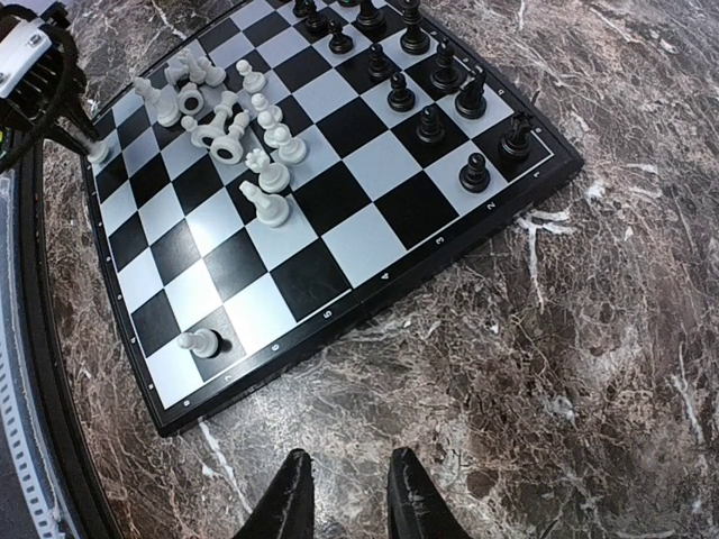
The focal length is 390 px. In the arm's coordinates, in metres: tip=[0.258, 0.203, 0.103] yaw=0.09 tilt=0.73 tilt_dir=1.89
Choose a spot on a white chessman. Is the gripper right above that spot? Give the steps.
White chessman: pixel (203, 343)
Where the gripper would land: (389, 420)
Gap right in the image ≈ -0.093 m
Gap up in the image ≈ 0.039 m
Image right, in the arm's axes = (cos(yaw), sin(yaw)) = (cos(0.09), sin(0.09)) = (0.996, 0.090)
Image up, in the arm's axes = (-sin(yaw), cos(yaw)) = (-0.090, 0.996)
Move = gap right × image right + gap up × image up = -0.093 × (0.996, 0.090) + 0.039 × (-0.090, 0.996) = (-0.096, 0.030) m
Goal = tip + move = (0.258, 0.203) + (-0.096, 0.030) = (0.162, 0.233) m
Distance to move = √((-0.096)² + 0.030²) = 0.101 m
Lined up (within 0.02 m)? 0.101 ≥ 0.02, so no
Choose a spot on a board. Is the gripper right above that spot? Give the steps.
Board: pixel (383, 213)
Where the gripper would land: (389, 420)
Gap right in the image ≈ 0.001 m
Gap up in the image ≈ 0.103 m
Image right, in the arm's axes = (cos(yaw), sin(yaw)) = (cos(0.09), sin(0.09)) = (0.996, 0.090)
Image up, in the arm's axes = (-sin(yaw), cos(yaw)) = (-0.090, 0.996)
Move = gap right × image right + gap up × image up = 0.001 × (0.996, 0.090) + 0.103 × (-0.090, 0.996) = (-0.008, 0.103) m
Goal = tip + move = (0.258, 0.203) + (-0.008, 0.103) = (0.250, 0.306) m
Distance to move = √((-0.008)² + 0.103²) = 0.103 m
Lined up (within 0.02 m)? 0.103 ≥ 0.02, so no
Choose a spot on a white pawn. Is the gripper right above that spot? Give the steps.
White pawn: pixel (253, 81)
Where the gripper would land: (389, 420)
Gap right in the image ≈ -0.078 m
Gap up in the image ≈ 0.203 m
Image right, in the arm's axes = (cos(yaw), sin(yaw)) = (cos(0.09), sin(0.09)) = (0.996, 0.090)
Image up, in the arm's axes = (-sin(yaw), cos(yaw)) = (-0.090, 0.996)
Move = gap right × image right + gap up × image up = -0.078 × (0.996, 0.090) + 0.203 × (-0.090, 0.996) = (-0.096, 0.195) m
Goal = tip + move = (0.258, 0.203) + (-0.096, 0.195) = (0.162, 0.398) m
Distance to move = √((-0.096)² + 0.195²) = 0.217 m
Lined up (within 0.02 m)? 0.217 ≥ 0.02, so no
